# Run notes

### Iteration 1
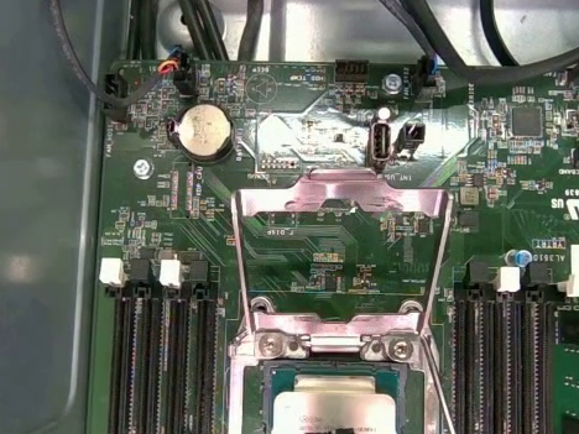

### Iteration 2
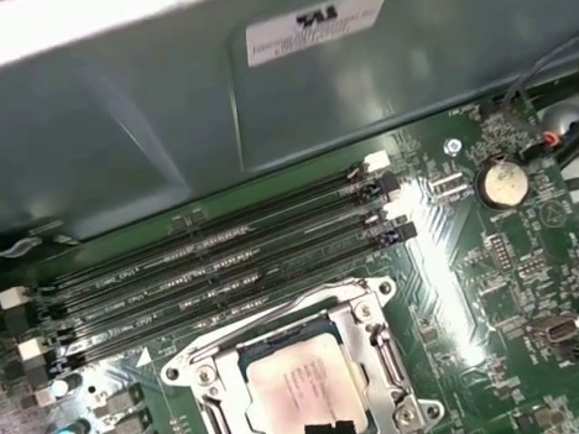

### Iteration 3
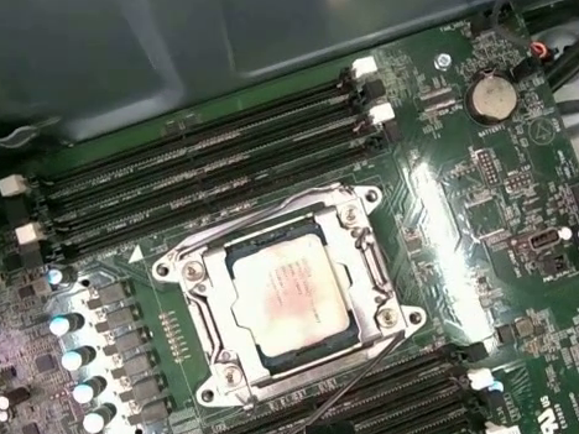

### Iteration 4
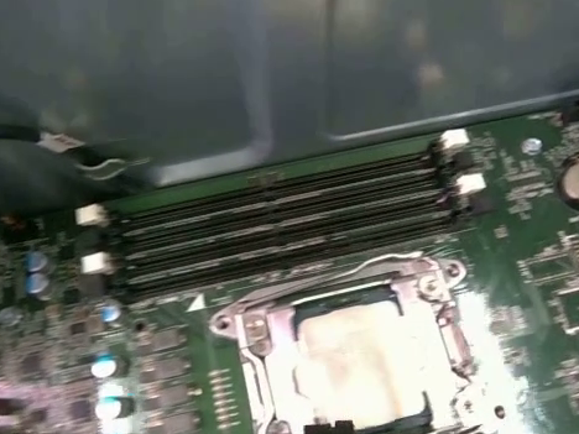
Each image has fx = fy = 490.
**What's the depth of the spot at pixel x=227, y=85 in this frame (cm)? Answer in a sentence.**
The spot at pixel x=227, y=85 sits 17 cm from the camera.

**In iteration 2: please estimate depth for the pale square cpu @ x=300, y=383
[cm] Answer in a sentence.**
The z-distance from the camera to the pale square cpu @ x=300, y=383 is 19 cm.

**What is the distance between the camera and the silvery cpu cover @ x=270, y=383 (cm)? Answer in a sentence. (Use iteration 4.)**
The silvery cpu cover @ x=270, y=383 sits 18 cm from the camera.

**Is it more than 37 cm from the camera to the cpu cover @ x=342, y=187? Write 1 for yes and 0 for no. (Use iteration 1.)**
0

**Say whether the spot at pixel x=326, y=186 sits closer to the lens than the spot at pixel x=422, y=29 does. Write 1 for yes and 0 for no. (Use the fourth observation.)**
0

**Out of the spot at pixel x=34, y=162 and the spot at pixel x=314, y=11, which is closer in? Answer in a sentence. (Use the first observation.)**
The nearer to the camera, of the spot at pixel x=34, y=162 and the spot at pixel x=314, y=11, is the spot at pixel x=34, y=162.

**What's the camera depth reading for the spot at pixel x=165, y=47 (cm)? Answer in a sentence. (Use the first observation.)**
The depth at the spot at pixel x=165, y=47 is 22 cm.

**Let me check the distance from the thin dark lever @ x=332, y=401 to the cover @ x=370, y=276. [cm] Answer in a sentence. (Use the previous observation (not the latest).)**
The thin dark lever @ x=332, y=401 and the cover @ x=370, y=276 are 5 cm apart.

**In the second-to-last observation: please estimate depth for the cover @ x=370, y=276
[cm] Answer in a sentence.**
From the lens, the cover @ x=370, y=276 is about 20 cm away.

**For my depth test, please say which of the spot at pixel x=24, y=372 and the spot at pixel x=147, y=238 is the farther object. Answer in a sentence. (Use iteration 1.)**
Checking the spot at pixel x=24, y=372 against the spot at pixel x=147, y=238, the farther from the camera turns out to be the spot at pixel x=147, y=238.

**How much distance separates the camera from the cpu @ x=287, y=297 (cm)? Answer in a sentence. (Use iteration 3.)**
Looking through the camera, the cpu @ x=287, y=297 is about 20 cm away.

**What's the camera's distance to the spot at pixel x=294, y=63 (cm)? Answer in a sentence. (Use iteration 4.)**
In camera coordinates, the spot at pixel x=294, y=63 has a depth of 16 cm.

